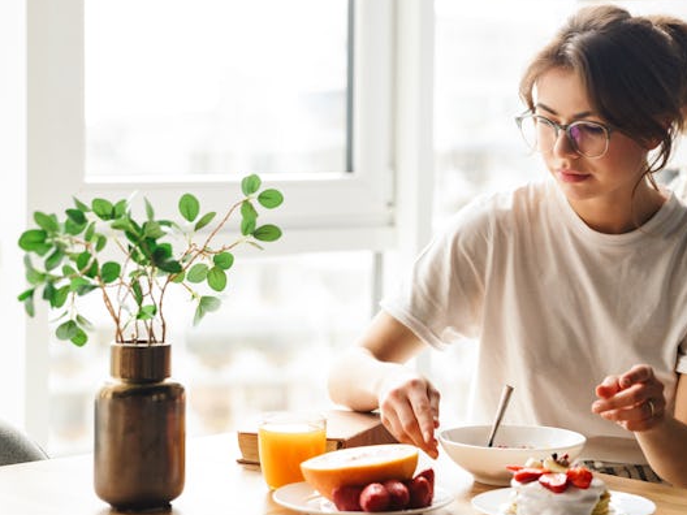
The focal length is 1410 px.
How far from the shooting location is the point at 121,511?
1473 millimetres

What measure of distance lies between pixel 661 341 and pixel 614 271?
0.41 feet

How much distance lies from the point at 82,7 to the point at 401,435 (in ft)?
3.80

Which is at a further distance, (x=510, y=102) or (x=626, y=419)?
(x=510, y=102)

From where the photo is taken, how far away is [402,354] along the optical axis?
210 cm

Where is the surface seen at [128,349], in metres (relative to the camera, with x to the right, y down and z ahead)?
(-0.22, 0.09, 1.46)

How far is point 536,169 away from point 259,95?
0.72m

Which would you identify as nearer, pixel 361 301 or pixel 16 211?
pixel 16 211

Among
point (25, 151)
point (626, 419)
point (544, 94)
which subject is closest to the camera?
point (626, 419)

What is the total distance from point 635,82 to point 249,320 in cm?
109

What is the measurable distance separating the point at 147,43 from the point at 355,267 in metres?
0.66

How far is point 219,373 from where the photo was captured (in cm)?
279

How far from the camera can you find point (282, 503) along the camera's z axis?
57.8 inches

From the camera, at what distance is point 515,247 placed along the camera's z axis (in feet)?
6.92

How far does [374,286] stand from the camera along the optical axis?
9.85 ft

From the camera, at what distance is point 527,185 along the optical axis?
2.19 meters

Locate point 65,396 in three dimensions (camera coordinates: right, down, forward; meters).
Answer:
(-0.51, 0.25, 2.62)

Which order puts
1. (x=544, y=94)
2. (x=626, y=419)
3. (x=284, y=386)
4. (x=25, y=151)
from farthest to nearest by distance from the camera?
(x=284, y=386) > (x=25, y=151) > (x=544, y=94) > (x=626, y=419)

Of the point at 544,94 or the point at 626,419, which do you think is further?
the point at 544,94

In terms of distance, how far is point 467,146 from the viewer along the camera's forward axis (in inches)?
121

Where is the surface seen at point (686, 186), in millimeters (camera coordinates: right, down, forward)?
(681, -140, 2761)

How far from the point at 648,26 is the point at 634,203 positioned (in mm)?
265

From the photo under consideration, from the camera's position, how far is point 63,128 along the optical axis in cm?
246
